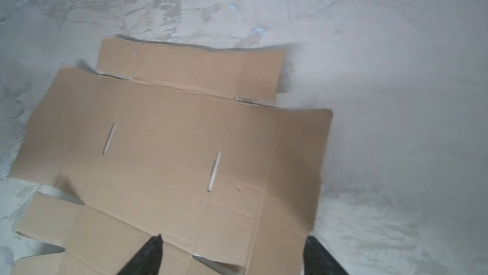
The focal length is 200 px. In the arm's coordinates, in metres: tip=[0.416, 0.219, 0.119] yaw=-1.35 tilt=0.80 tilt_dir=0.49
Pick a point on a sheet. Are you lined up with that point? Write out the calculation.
Sheet: pixel (172, 161)
Where the gripper would land, going straight down: (259, 227)
Error right in the picture ≈ -0.094 m
Error up in the picture ≈ 0.062 m
Picture right, in the arm's axes = (cos(yaw), sin(yaw)) = (cos(-1.35), sin(-1.35)) = (0.219, -0.976)
Picture up, in the arm's axes = (-sin(yaw), cos(yaw)) = (0.976, 0.219)
Move = error right × picture right + error up × picture up = -0.094 × (0.219, -0.976) + 0.062 × (0.976, 0.219) = (0.040, 0.105) m
Target = tip + move = (0.416, 0.219) + (0.040, 0.105) = (0.456, 0.324) m
Length of the move = √(0.040² + 0.105²) = 0.112 m
Lined up (within 0.02 m)? 0.112 ≥ 0.02, so no
